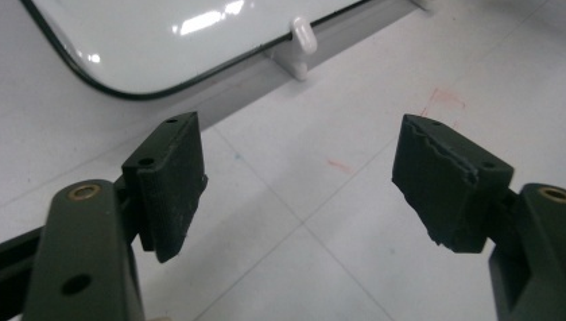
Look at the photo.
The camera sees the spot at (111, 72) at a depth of 12.4 centimeters.
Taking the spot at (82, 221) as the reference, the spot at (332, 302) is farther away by 6.9 centimeters.
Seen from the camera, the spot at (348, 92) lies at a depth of 20.3 centimeters.
